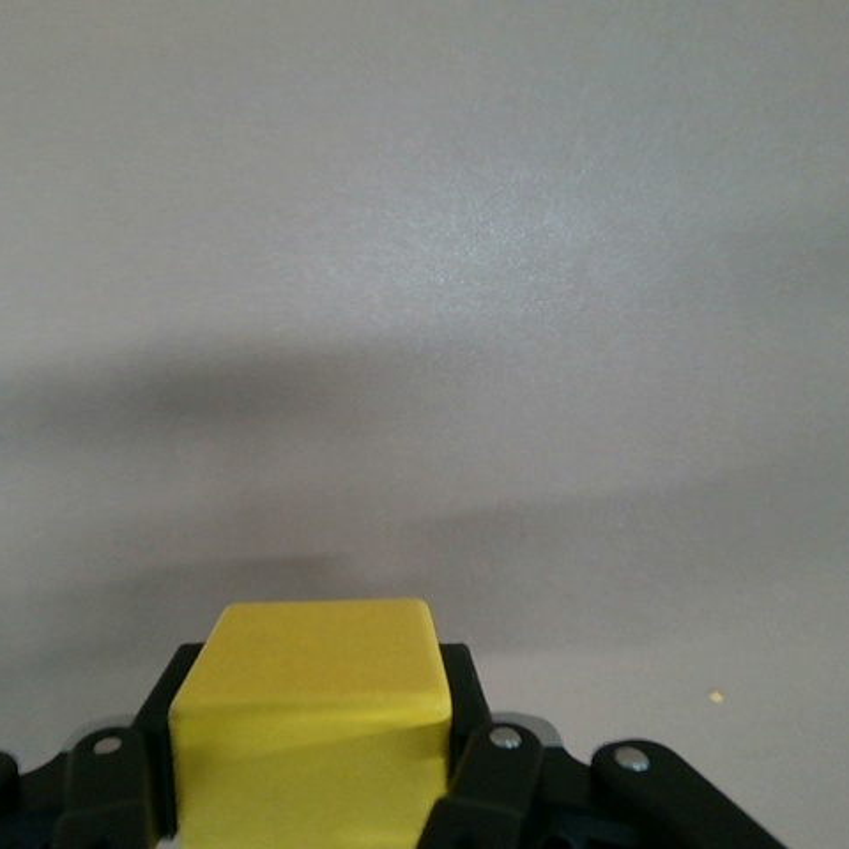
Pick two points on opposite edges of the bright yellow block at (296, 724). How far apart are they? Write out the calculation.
True span ≈ 4.8 cm
Opposite edges: (170, 724), (448, 724)
Span in pixels = 448 - 170 = 278 px
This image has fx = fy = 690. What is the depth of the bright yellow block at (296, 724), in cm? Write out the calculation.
Distance = focal length · true span / span in pixels = 690 · 4.8 / 278 = 11.9 cm
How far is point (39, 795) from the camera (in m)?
0.108
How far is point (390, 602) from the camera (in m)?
0.159
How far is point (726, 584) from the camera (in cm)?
23.1
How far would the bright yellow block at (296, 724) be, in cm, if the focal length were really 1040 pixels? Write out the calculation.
Distance = focal length · true span / span in pixels = 1040 · 4.8 / 278 = 18.0 cm
